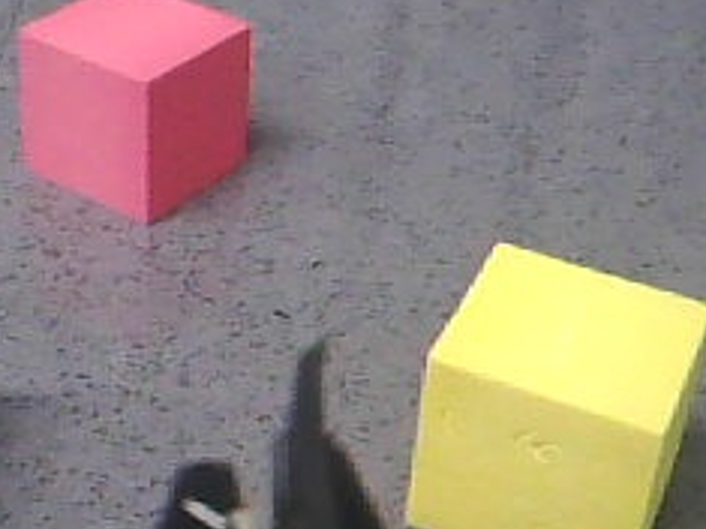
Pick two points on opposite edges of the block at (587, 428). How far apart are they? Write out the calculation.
Actual size: about 6.3 cm
Endpoints: (428, 375), (674, 457)
Size in pixels = sqrt((674 - 428)^2 + (457 - 375)^2) = 259 px
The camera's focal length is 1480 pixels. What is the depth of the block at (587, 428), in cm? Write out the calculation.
Depth = focal length * actual size / size in pixels = 1480 * 6.3 / 259 = 36.0 cm
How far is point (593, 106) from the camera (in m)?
0.620
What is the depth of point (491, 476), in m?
0.388
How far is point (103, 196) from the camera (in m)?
0.542
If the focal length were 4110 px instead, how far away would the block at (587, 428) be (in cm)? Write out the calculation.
Depth = focal length * actual size / size in pixels = 4110 * 6.3 / 259 = 100.0 cm
